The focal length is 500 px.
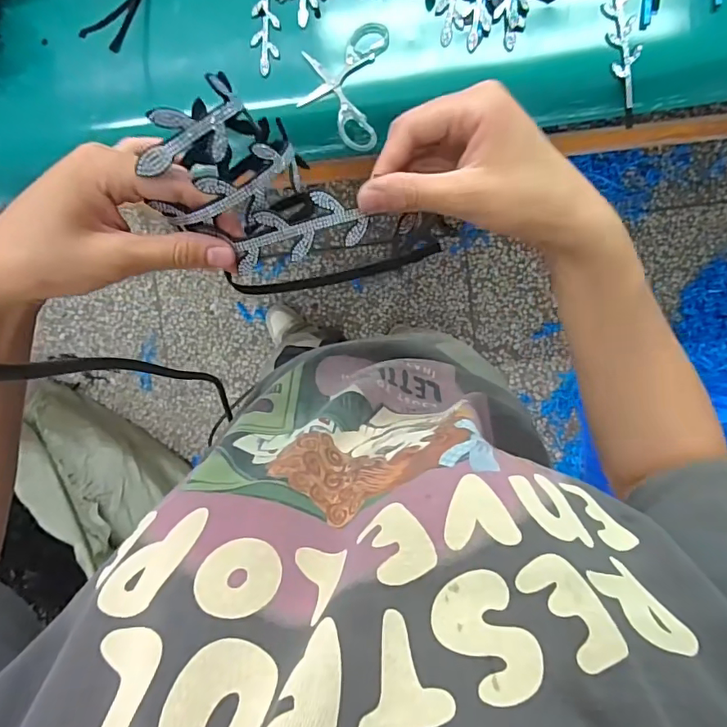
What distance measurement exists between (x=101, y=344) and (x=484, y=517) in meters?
1.344

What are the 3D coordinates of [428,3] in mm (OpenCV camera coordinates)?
(69, -384, 529)

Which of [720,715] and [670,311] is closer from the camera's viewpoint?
[720,715]

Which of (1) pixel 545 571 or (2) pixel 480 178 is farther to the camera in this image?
(2) pixel 480 178

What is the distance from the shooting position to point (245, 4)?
1.742 feet

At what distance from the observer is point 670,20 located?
1.665ft

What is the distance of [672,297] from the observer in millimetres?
1233

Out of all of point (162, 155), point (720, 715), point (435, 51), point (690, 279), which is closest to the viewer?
point (720, 715)

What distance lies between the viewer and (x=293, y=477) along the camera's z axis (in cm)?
24.0

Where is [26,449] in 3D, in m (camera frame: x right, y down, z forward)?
(-0.747, 0.191, 1.100)

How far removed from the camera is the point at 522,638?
0.168 metres

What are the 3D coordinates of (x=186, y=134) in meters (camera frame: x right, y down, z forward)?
(-0.081, -0.105, 0.228)

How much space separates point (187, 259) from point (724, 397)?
1.173m

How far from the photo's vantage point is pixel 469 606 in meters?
0.179

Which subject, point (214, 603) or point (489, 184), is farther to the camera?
point (489, 184)

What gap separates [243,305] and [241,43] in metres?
0.801

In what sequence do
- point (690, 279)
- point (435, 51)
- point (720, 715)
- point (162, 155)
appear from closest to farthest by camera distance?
point (720, 715) < point (162, 155) < point (435, 51) < point (690, 279)

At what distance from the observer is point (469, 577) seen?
185 mm

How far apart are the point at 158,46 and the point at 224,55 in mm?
81

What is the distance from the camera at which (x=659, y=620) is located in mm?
176

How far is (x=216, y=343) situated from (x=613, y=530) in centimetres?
119.6

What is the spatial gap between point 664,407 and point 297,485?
210 mm

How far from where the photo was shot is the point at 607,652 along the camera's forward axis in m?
0.157
